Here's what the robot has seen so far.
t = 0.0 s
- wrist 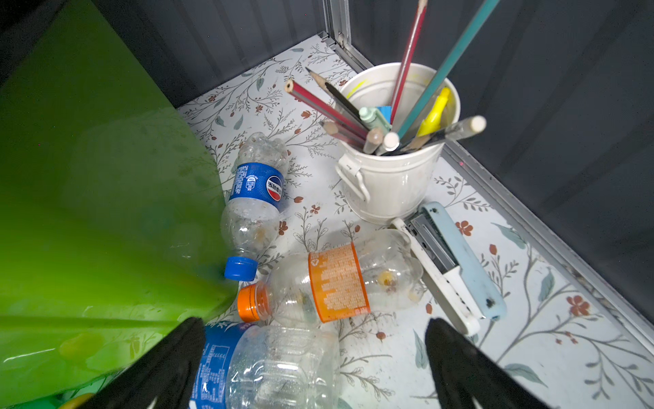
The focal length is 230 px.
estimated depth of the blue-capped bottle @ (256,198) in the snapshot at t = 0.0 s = 0.240 meters.
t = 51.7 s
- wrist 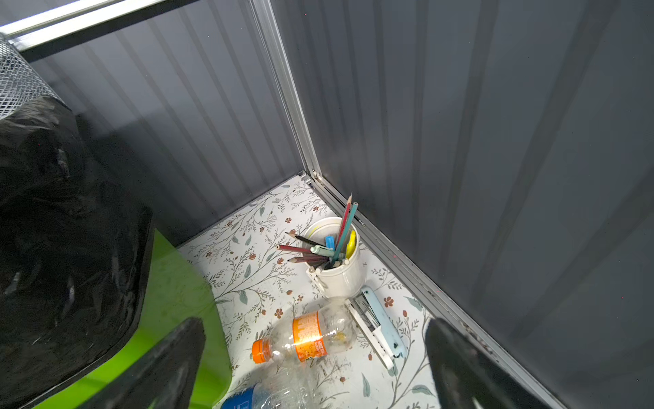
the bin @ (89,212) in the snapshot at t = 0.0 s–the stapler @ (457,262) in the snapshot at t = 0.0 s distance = 0.258 meters.
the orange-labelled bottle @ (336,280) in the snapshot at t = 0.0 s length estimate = 0.160 meters.
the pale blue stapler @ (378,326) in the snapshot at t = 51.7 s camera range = 0.343 meters.
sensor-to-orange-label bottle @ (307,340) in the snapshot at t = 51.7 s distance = 0.327 meters.
